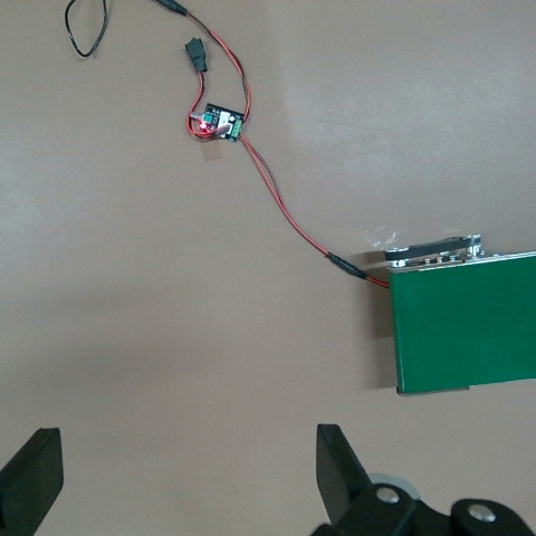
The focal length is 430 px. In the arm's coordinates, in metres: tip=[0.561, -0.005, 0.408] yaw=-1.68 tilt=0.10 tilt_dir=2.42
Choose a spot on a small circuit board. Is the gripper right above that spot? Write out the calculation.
Small circuit board: at (217, 117)
Where the gripper would land: (229, 267)
Gap right in the picture ≈ -0.013 m
Gap up in the picture ≈ 0.189 m
Picture right, in the arm's axes = (cos(yaw), sin(yaw)) = (cos(-1.68), sin(-1.68)) = (-0.109, -0.994)
Picture up, in the arm's axes = (-sin(yaw), cos(yaw)) = (0.994, -0.109)
Move = gap right × picture right + gap up × picture up = -0.013 × (-0.109, -0.994) + 0.189 × (0.994, -0.109) = (0.189, -0.008) m
Target = tip + move = (0.561, -0.005) + (0.189, -0.008) = (0.750, -0.013) m
Length of the move = √(0.189² + (-0.008)²) = 0.189 m
Lined up (within 0.02 m)? 0.189 ≥ 0.02, so no
